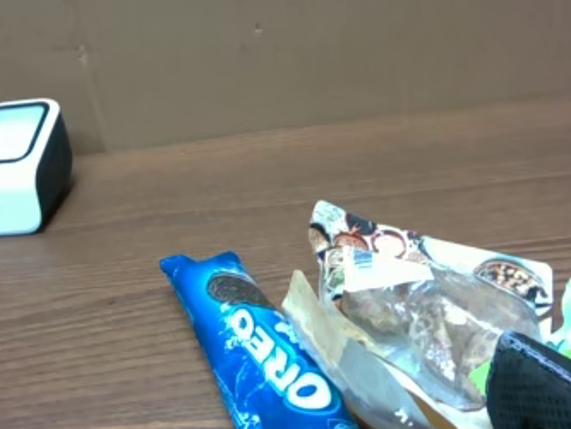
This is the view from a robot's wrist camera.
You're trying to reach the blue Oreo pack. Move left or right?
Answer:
right
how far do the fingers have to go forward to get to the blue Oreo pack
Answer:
about 12.5 centimeters
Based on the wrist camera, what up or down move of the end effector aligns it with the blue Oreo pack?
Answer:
15.0 centimeters down
